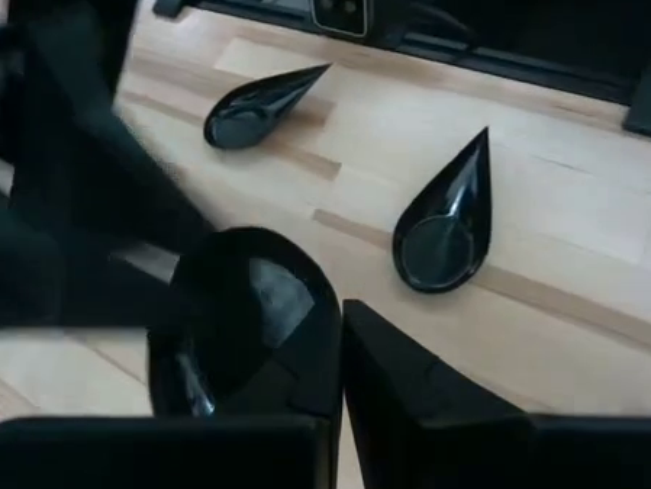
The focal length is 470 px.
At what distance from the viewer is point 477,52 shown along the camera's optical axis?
32.4cm

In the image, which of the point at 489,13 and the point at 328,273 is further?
the point at 489,13

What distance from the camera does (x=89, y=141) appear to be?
0.389 ft

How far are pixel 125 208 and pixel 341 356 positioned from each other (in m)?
0.075

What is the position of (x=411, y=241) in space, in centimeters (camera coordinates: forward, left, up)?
(27.0, -4.8, 0.2)

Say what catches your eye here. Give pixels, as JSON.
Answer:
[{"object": "round plate", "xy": [253, 318]}]

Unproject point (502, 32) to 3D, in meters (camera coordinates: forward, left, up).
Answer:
(0.326, -0.121, 0.145)

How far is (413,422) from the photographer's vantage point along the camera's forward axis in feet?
0.196

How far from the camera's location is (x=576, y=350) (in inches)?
9.42

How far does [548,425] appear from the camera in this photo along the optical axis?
0.118ft

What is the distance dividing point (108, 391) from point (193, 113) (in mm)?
203

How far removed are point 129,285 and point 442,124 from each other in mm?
247

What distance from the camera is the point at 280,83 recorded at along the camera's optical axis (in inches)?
12.58

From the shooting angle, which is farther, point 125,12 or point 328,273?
point 328,273

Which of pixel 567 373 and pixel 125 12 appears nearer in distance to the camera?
pixel 125 12

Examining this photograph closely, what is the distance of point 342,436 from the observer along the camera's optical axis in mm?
239

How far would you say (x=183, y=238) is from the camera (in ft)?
0.418

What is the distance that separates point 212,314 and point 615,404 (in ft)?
0.673
